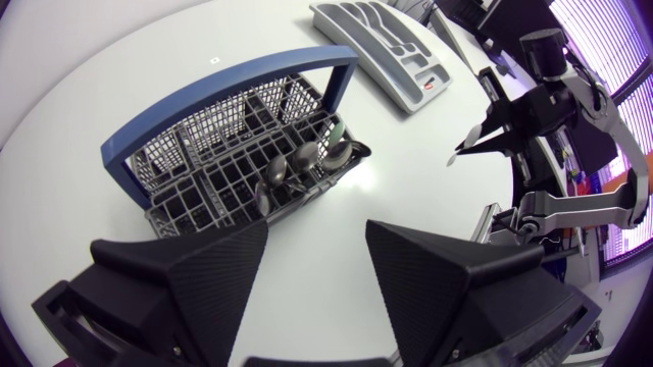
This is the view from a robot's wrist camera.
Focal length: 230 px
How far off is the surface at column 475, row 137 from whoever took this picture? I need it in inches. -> 9.2 in
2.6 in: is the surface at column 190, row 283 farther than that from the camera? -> no
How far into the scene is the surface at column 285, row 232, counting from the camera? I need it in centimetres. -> 31.0 cm
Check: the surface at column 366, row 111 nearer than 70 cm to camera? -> yes
